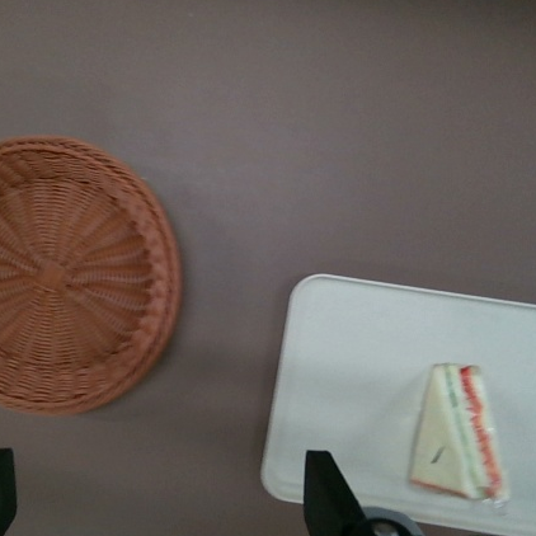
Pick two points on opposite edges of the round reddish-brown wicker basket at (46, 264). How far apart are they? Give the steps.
Real span ~ 28.8 cm
Edges: (45, 137), (45, 413)
Span in pixels = 413 - 137 = 276 px
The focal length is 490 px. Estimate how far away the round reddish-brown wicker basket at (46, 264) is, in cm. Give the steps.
Distance from the camera = focal length * real span / span in pixels = 490 * 28.8 / 276 = 51.1 cm
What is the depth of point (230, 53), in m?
0.53
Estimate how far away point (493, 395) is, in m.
0.55
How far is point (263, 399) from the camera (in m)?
0.57
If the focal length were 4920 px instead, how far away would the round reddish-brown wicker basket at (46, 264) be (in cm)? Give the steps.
Distance from the camera = focal length * real span / span in pixels = 4920 * 28.8 / 276 = 513.4 cm
